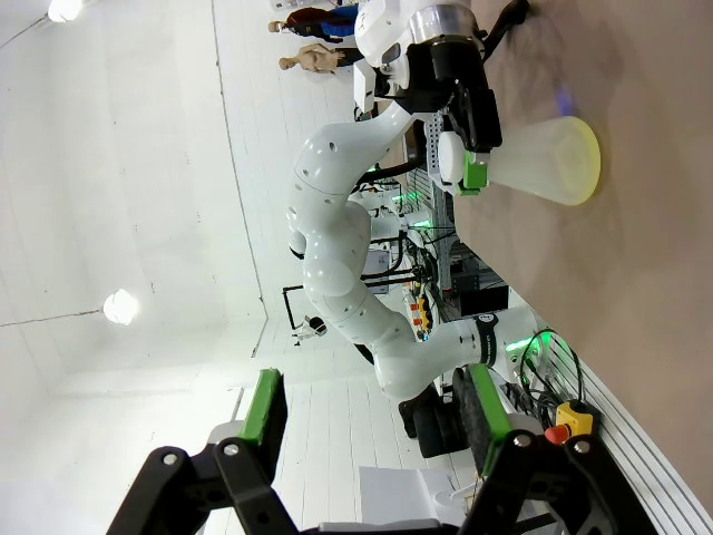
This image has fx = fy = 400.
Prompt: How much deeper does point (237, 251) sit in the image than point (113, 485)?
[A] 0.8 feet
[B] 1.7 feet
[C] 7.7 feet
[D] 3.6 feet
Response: [C] 7.7 feet

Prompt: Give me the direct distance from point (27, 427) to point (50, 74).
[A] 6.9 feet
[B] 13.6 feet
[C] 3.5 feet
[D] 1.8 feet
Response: [B] 13.6 feet

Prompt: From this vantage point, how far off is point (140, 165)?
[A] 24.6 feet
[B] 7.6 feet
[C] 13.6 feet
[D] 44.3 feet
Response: [C] 13.6 feet

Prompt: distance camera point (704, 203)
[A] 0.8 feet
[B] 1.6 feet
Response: [A] 0.8 feet

